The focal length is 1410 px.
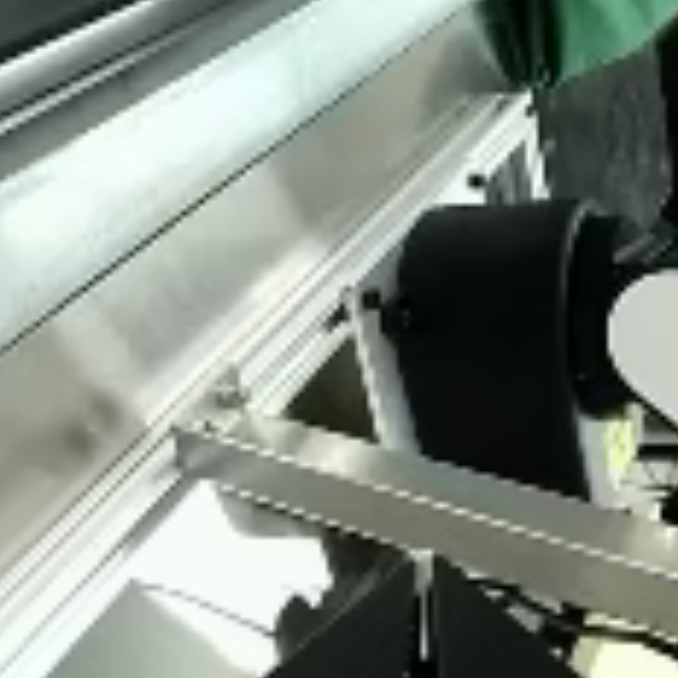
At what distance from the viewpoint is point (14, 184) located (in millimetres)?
384

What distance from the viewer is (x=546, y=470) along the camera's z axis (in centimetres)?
55.1

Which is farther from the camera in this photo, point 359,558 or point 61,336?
point 359,558

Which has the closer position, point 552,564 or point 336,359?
point 552,564

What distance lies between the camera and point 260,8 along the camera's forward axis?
1.682ft

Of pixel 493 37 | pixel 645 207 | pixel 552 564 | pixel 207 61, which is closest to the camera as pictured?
pixel 552 564

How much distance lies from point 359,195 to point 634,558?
28.3cm

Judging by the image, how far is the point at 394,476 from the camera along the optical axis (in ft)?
1.253

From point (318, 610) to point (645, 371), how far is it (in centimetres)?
15.3

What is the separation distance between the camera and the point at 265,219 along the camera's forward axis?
1.675ft

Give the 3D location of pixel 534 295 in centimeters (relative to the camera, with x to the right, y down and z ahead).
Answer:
(7.4, -1.7, 52.9)

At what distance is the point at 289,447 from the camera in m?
0.406

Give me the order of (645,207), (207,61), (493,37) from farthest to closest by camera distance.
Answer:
(645,207), (493,37), (207,61)

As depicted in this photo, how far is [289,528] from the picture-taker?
51.0 cm

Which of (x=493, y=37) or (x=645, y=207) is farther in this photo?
(x=645, y=207)

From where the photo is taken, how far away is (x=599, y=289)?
0.526m

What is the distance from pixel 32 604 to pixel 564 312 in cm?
23.8

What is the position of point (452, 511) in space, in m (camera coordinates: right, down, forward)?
(0.029, 0.044, 0.360)

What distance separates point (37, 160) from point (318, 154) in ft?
0.563

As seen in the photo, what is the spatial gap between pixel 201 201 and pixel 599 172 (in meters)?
0.485

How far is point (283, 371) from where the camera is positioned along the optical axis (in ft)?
1.586

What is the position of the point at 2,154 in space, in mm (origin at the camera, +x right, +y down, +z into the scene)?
(-90, -49, 385)

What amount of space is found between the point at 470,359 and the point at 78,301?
18.9cm
